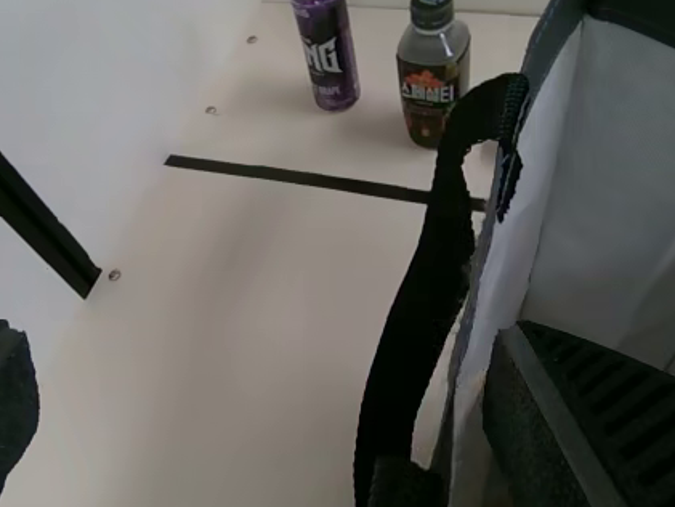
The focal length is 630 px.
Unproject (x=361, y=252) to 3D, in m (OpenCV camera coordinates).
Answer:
(0.023, 0.000, 0.635)

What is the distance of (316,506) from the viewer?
506mm

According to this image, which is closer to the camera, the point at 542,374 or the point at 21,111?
the point at 542,374

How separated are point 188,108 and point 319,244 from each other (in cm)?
27.9

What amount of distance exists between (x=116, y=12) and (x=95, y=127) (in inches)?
4.67

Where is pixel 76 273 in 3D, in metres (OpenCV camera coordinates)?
(-0.275, 0.021, 0.642)

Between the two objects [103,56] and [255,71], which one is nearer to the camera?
[103,56]

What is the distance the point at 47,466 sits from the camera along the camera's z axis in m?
0.563

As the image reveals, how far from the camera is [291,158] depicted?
2.380 feet

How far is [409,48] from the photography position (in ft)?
2.009

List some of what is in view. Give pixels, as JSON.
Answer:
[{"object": "strap", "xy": [412, 318]}]

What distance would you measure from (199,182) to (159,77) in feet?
0.418

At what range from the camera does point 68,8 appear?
0.575 metres

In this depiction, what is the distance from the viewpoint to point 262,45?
0.850m

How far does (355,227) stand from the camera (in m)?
0.655

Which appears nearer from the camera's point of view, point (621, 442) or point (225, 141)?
point (621, 442)

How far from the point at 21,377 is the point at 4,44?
0.512m

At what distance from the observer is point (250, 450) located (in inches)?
21.33
